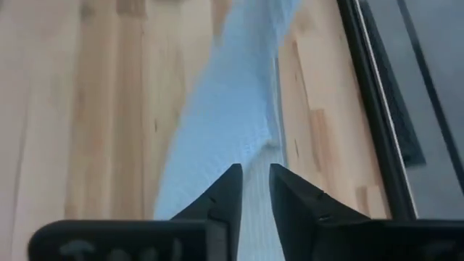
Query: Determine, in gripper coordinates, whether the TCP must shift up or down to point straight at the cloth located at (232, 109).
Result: Shift down.
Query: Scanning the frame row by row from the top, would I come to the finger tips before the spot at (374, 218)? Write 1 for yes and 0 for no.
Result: 1.
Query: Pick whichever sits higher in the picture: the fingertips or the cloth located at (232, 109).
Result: In the picture, the cloth located at (232, 109) appears higher than the fingertips.
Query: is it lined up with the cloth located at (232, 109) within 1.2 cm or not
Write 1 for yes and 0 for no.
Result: 0
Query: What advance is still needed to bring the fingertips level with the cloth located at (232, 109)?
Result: It's 19.5 cm.
